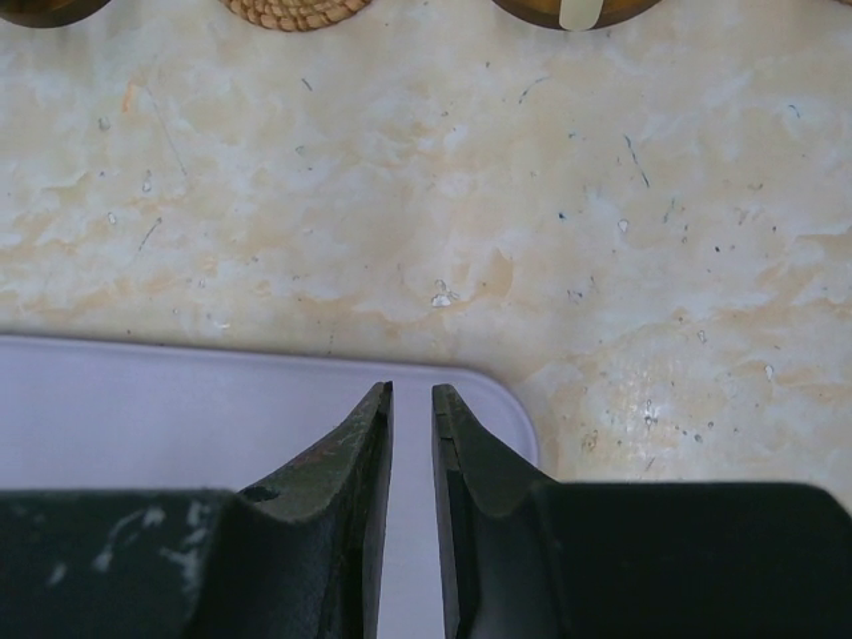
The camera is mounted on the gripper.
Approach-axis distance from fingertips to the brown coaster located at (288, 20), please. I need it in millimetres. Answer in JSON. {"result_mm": 179}
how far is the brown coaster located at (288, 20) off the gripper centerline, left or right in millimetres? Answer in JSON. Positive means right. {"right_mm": -59}
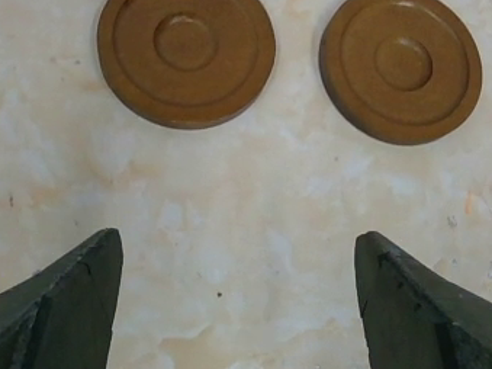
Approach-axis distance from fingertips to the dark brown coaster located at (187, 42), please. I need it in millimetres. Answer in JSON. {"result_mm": 207}
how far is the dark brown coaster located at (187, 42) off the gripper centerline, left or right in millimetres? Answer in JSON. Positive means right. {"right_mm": -32}
